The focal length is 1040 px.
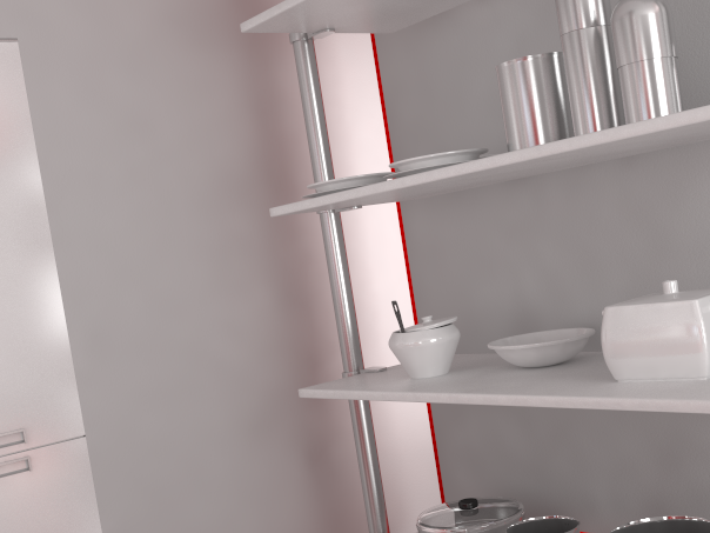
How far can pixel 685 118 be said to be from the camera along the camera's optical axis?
1795mm

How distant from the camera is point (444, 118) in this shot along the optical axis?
314 cm

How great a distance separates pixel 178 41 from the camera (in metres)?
3.38

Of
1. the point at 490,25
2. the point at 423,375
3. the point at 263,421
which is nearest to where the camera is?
the point at 423,375

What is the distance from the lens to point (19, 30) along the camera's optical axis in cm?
308

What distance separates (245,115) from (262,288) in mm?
578

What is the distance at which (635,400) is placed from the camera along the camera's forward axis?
6.43 feet

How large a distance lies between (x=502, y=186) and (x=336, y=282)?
566 mm

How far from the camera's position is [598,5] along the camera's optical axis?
2104 mm

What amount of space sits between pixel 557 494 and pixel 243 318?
1166mm

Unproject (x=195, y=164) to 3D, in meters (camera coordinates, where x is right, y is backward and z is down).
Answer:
(-0.51, -3.38, -0.33)

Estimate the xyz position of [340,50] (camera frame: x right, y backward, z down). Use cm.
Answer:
(-5, -376, -77)

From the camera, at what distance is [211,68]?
3440 mm

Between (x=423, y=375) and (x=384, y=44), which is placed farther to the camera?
(x=384, y=44)

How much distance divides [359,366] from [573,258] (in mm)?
731

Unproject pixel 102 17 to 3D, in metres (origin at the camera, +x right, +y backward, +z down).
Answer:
(-0.77, -3.23, -0.76)

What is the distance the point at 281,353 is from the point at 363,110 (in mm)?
947

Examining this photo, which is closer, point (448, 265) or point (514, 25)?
point (514, 25)

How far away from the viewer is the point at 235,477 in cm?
337

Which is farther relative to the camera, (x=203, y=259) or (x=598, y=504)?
(x=203, y=259)

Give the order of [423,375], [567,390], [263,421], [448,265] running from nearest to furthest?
1. [567,390]
2. [423,375]
3. [448,265]
4. [263,421]

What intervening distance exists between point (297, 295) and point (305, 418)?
42 cm

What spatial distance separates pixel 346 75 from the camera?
3.76m
